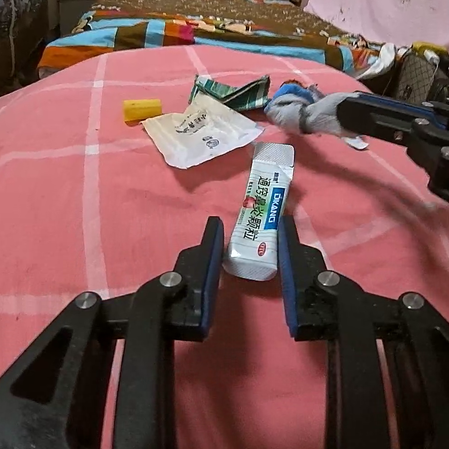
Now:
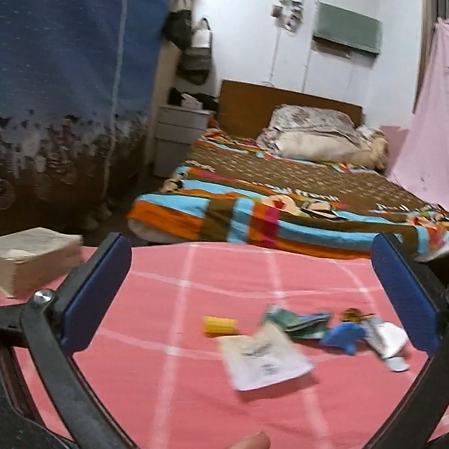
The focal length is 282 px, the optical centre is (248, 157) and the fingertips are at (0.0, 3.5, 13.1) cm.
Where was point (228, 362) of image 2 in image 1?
[159, 143]
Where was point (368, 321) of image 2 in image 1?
[314, 90]
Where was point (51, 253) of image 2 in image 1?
out of view
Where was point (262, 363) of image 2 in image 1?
[200, 137]
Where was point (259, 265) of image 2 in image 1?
[179, 56]
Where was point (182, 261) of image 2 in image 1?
[94, 68]
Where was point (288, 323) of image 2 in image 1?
[222, 94]
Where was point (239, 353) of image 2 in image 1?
[171, 132]
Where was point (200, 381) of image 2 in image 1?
[129, 176]
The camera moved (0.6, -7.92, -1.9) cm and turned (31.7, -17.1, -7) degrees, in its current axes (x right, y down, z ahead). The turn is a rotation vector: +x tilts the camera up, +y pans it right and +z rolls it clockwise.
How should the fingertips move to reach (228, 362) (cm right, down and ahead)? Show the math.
Match in image 1: (159, 143)
Lens distortion: too large to triangulate
Depth by eye: about 17.4 cm
Right of the camera: about -1.5 cm
Down from the camera: about 15.9 cm
From the fingertips = (right, down, depth) - fingertips = (-1.5, 15.9, 17.4) - (0.0, 3.5, 13.1) = (-1.5, 12.4, 4.3) cm
Is that point where the fingertips would close? no
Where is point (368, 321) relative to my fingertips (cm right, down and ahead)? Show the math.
Match in image 1: (314, 90)
Lens distortion: too large to triangulate
Depth by eye: about 22.3 cm
Right of the camera: about 11.9 cm
Down from the camera: about 16.2 cm
From the fingertips = (right, down, depth) - fingertips = (11.9, 16.2, 22.3) - (0.0, 3.5, 13.1) = (11.9, 12.7, 9.2) cm
Is that point where the fingertips would close? no
